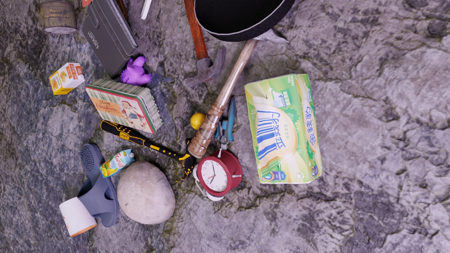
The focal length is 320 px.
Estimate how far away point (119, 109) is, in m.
0.798
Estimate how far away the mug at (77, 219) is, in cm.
102.1
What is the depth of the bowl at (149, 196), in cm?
83.1
